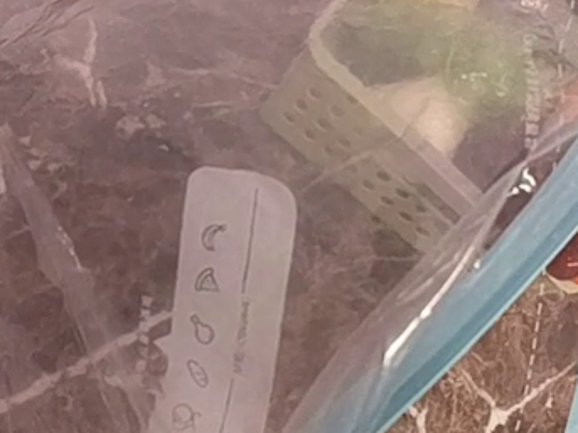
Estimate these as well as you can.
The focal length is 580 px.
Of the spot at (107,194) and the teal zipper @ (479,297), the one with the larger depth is the spot at (107,194).
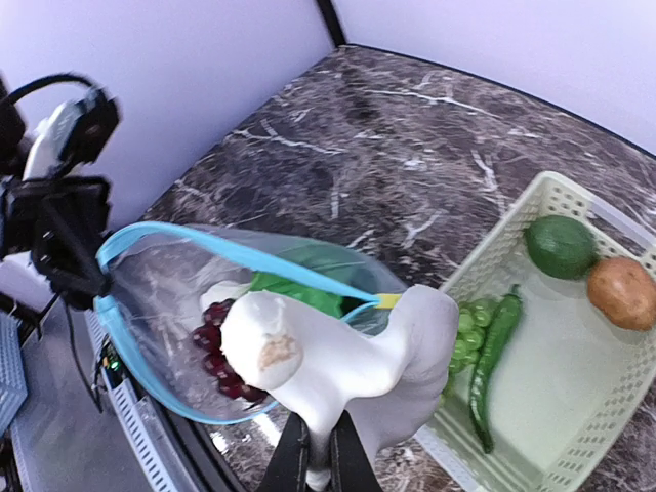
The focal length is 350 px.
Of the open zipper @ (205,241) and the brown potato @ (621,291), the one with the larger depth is the brown potato.
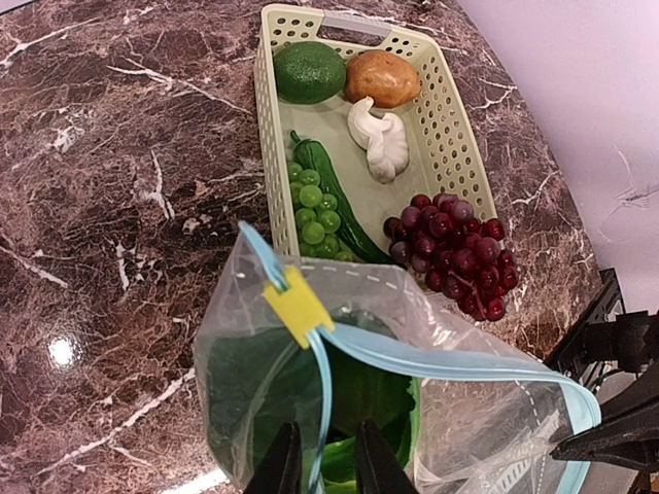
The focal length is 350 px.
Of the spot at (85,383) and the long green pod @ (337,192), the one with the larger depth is the long green pod @ (337,192).
